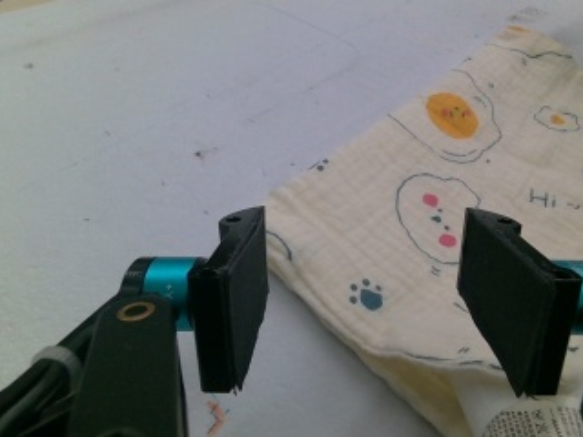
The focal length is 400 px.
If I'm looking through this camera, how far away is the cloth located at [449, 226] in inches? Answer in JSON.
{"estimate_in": 7.6}
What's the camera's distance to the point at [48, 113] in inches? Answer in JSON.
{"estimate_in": 9.8}
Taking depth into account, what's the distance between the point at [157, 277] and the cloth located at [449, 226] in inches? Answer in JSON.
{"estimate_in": 6.1}
